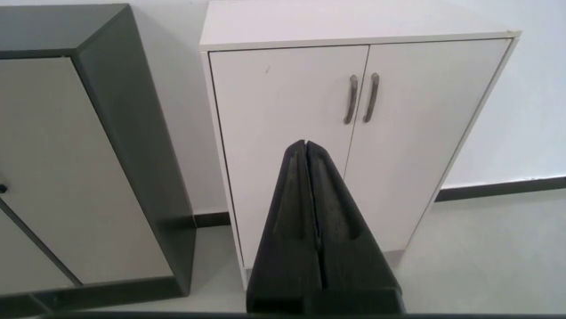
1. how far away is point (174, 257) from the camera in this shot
30.6 inches
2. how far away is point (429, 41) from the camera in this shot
17.9 inches
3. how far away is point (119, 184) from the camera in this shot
21.4 inches
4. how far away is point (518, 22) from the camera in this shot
30.2 inches
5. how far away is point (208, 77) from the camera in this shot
16.7 inches
